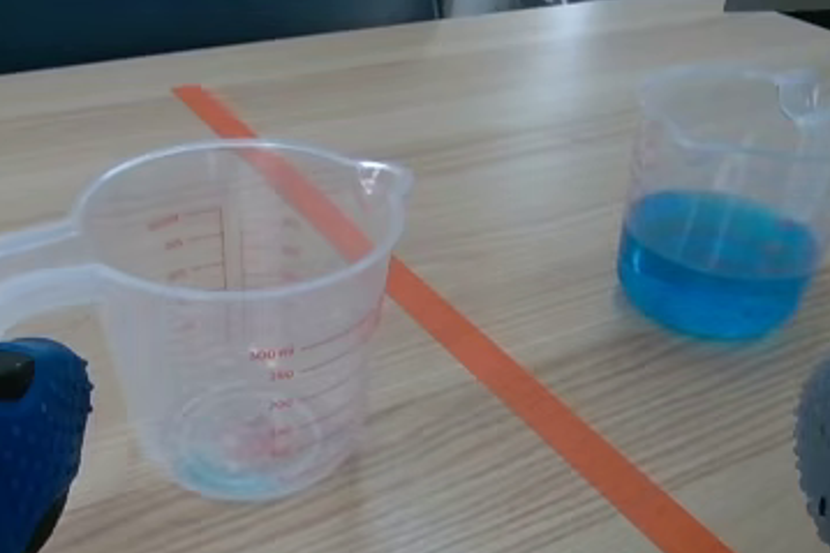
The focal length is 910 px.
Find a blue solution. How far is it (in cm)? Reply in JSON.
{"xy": [710, 264], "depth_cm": 34.8}
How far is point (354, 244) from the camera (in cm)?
28.4
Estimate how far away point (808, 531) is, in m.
0.29
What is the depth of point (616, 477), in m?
0.30
